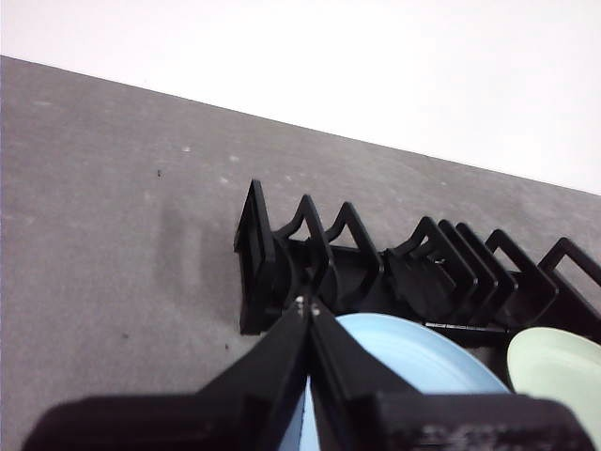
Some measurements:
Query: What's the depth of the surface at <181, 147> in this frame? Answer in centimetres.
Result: 59 centimetres
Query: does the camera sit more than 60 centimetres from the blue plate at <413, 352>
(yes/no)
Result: no
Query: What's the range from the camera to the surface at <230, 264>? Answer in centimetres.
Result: 41 centimetres
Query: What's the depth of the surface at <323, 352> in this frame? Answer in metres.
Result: 0.10 metres
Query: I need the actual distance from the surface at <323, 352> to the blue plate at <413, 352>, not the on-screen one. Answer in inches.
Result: 12 inches
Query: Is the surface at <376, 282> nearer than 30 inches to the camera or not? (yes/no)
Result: yes
